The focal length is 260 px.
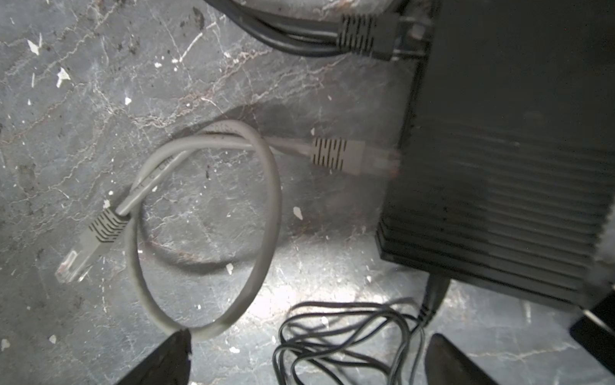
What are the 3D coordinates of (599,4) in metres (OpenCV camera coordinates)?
(0.084, -0.051, 0.075)

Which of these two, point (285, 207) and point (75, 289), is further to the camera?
point (75, 289)

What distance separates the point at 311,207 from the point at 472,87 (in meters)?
0.08

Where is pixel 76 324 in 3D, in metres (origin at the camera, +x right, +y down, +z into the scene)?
(-0.158, 0.085, 0.177)

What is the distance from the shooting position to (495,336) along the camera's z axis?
11.7 centimetres

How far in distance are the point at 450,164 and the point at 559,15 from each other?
0.05 metres

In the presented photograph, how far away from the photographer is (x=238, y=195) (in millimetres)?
136

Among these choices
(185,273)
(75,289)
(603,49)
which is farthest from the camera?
(75,289)

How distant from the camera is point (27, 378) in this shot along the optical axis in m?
0.20

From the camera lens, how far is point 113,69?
0.14 metres

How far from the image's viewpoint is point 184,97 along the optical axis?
0.446 feet

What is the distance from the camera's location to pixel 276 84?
12.4cm

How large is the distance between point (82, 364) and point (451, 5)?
28.2cm

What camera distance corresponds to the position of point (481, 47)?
0.08 m

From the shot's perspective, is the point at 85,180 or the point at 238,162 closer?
the point at 238,162

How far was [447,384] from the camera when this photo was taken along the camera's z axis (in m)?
0.08

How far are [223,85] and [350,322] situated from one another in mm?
130

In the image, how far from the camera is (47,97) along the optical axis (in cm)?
15.6

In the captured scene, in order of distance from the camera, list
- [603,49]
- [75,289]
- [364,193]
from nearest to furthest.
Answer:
1. [603,49]
2. [364,193]
3. [75,289]

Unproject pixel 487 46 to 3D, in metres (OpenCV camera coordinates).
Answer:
(0.057, -0.043, 0.082)

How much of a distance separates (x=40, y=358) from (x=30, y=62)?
193mm

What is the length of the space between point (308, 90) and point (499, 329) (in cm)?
13.5

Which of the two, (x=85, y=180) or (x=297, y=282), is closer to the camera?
(x=297, y=282)
